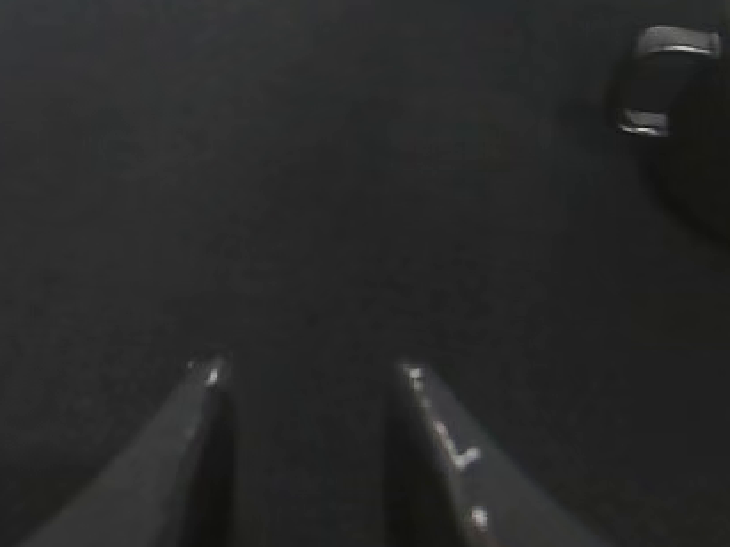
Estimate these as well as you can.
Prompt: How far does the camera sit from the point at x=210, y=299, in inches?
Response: 13.1 inches

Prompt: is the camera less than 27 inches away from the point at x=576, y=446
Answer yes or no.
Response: yes

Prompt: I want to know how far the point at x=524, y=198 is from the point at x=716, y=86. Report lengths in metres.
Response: 0.085 metres

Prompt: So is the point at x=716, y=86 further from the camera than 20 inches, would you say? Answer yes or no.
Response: no

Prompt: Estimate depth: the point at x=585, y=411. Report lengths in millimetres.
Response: 322 millimetres

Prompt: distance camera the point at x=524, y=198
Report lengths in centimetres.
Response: 38.1 centimetres

